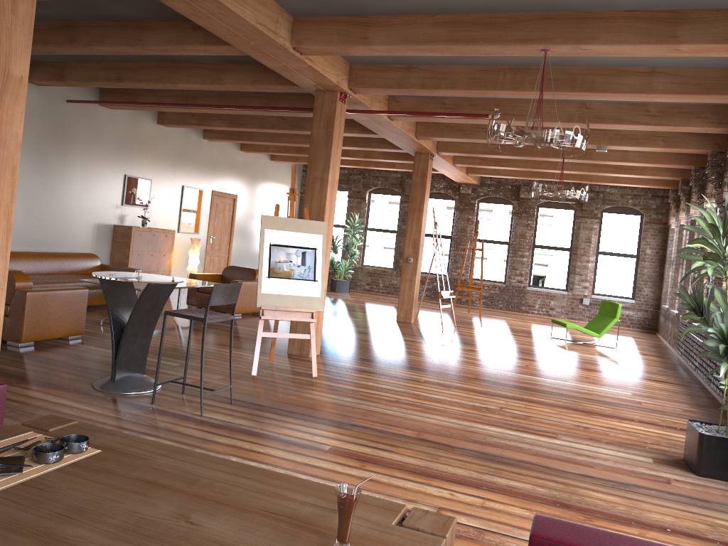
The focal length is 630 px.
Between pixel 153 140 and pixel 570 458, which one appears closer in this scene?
pixel 570 458

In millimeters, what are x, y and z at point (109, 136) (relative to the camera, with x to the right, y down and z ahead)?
(-4258, -1800, 10521)

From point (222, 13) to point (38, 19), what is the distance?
301 cm

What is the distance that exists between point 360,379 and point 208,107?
15.0ft

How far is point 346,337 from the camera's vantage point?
903 centimetres

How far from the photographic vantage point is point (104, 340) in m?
6.97

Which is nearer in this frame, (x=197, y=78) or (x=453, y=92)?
(x=453, y=92)

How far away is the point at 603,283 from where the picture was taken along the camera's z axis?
14976 mm

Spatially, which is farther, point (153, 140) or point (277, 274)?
point (153, 140)

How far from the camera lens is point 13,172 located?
3.32 m

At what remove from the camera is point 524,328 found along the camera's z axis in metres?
12.6

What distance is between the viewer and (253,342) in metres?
7.85

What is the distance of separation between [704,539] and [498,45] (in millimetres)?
3744

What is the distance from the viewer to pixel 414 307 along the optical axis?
1149cm

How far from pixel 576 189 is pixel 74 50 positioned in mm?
6594

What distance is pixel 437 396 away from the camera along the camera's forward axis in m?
6.06

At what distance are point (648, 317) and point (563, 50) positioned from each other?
11.1 metres

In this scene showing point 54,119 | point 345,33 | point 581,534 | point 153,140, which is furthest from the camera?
point 153,140

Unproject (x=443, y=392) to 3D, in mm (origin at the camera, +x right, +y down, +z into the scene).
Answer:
(789, 1474, 6265)

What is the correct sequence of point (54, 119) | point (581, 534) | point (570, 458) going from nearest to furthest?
point (581, 534) → point (570, 458) → point (54, 119)

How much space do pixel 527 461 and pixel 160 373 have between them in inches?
131

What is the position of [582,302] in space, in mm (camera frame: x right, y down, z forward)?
(5199, 1394, 14976)

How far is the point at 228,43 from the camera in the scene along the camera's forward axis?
6017 mm
